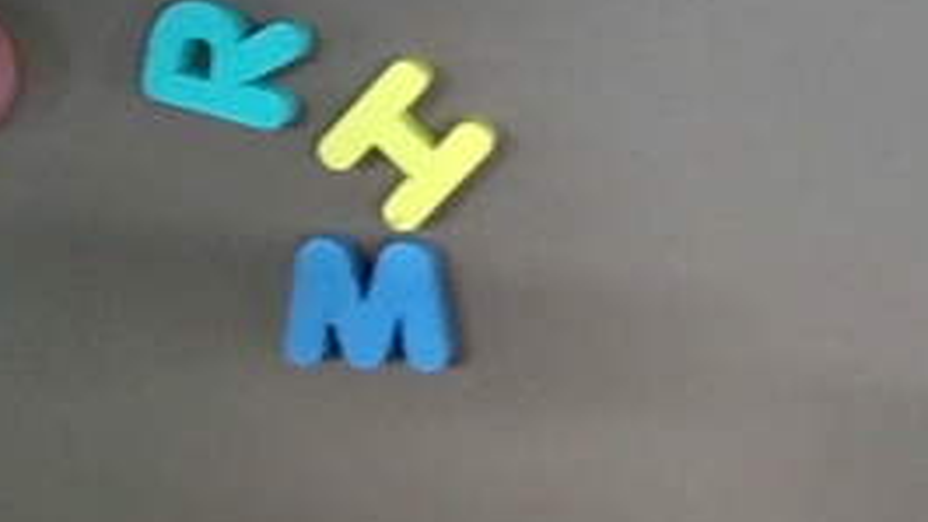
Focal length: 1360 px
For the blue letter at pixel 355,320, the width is 2.5 centimeters.
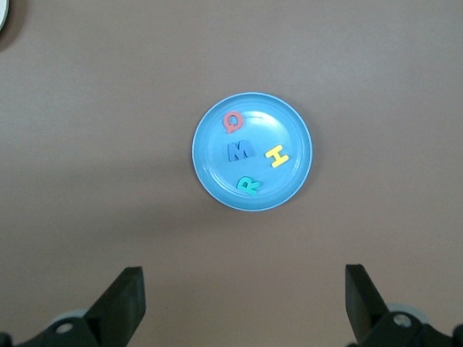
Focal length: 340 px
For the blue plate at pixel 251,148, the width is 19.7 centimeters.
